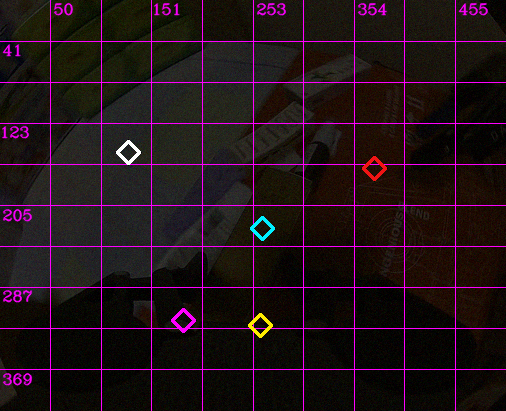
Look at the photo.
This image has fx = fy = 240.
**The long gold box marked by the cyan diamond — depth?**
~5.5 inches.

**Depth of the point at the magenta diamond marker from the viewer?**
~2.5 inches.

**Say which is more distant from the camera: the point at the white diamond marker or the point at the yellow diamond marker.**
The point at the white diamond marker.

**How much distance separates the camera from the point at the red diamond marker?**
~8.5 inches.

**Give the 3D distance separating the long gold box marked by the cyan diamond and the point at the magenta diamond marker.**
~3.3 inches.

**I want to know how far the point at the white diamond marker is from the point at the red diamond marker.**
~12.0 inches.

